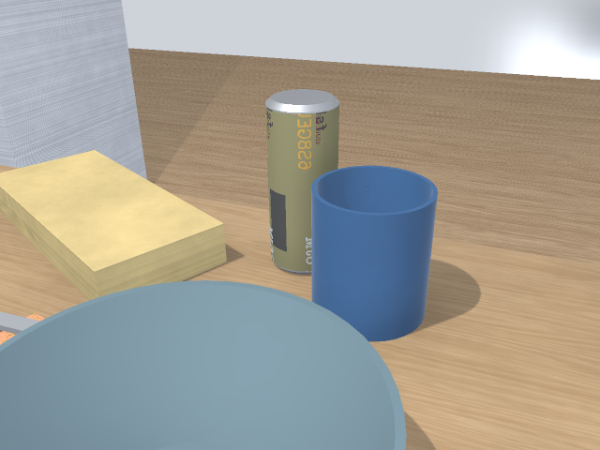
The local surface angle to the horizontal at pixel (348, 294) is 90°.
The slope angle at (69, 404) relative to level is 52°.
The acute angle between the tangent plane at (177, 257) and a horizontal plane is 90°.
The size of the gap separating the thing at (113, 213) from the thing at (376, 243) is 3.3 in.
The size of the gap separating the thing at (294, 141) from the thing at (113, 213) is 1.4 in.
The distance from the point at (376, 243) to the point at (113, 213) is 9.2 in.
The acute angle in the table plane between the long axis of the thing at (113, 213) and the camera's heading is 41°.
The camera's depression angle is 27°.
